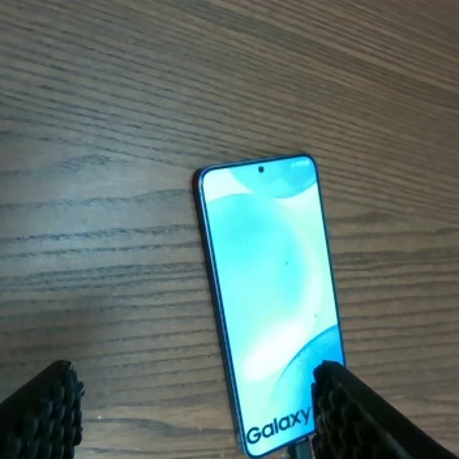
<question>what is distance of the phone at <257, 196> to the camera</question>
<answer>Roughly 22.8 centimetres.</answer>
